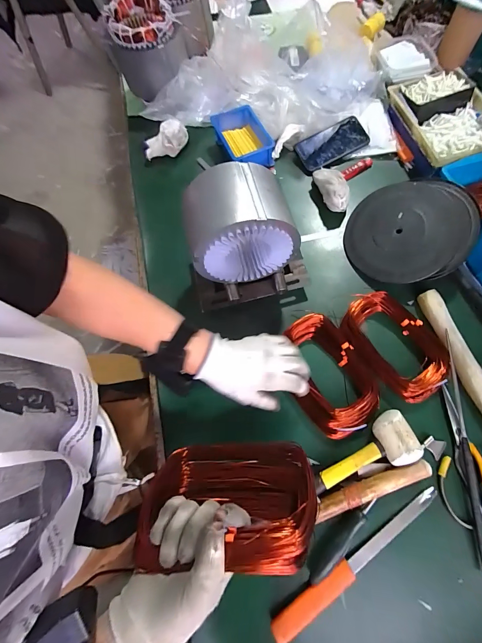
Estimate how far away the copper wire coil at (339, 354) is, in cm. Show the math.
Opposite edges: (290, 325), (363, 427)
Real span across the view ~ 20.3 cm
Span in the image = sqrt((363 - 290)**2 + (427 - 325)**2) = 125 px
Focal length ~ 290 px
Distance from the camera = focal length * real span / span in the image = 290 * 20.3 / 125 = 47.1 cm
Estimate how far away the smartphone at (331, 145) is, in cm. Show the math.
Opposite edges: (299, 162), (364, 130)
Real span across the view ~ 16.6 cm
Span in the image = sqrt((364 - 299)**2 + (162 - 130)**2) = 72 px
Distance from the camera = focal length * real span / span in the image = 290 * 16.6 / 72 = 66.9 cm
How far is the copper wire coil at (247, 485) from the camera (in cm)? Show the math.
Opposite edges: (139, 510), (317, 510)
Real span across the view ~ 19.4 cm
Span in the image = 317 - 139 = 178 px
Distance from the camera = focal length * real span / span in the image = 290 * 19.4 / 178 = 31.6 cm
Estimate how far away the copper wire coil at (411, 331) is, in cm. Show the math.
Opposite edges: (351, 303), (440, 386)
Real span across the view ~ 20.1 cm
Span in the image = sqrt((440 - 351)**2 + (386 - 303)**2) = 122 px
Distance from the camera = focal length * real span / span in the image = 290 * 20.1 / 122 = 47.8 cm
